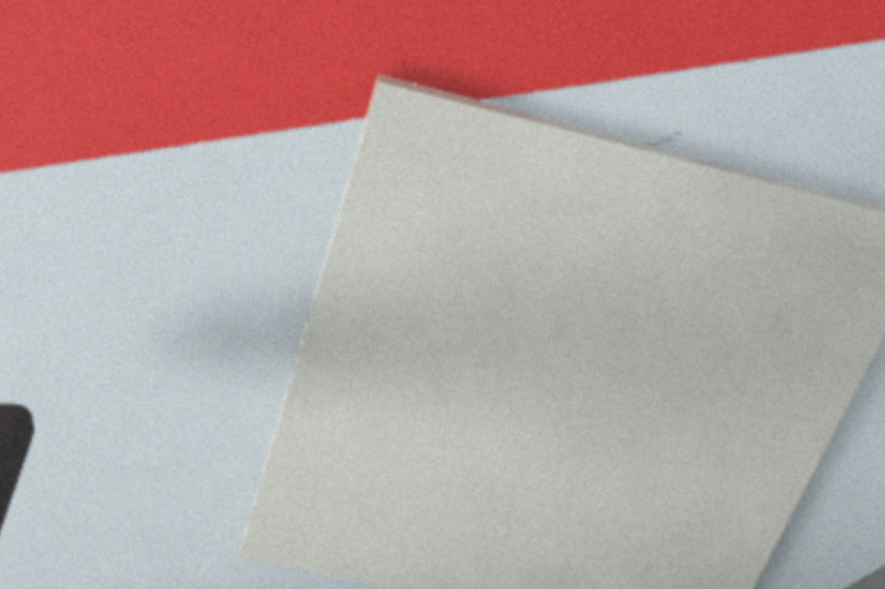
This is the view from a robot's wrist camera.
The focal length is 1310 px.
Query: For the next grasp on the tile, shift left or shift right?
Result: Should be right.
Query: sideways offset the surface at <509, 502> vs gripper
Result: Just about 0.4 centimeters right.
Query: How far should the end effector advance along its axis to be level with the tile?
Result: Something like 1.4 centimeters.
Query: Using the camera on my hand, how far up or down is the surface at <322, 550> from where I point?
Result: The surface at <322, 550> is 2.9 centimeters down.
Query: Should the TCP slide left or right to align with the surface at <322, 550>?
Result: For the surface at <322, 550>, it's left.
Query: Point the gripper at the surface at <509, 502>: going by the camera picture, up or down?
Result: Shift down.
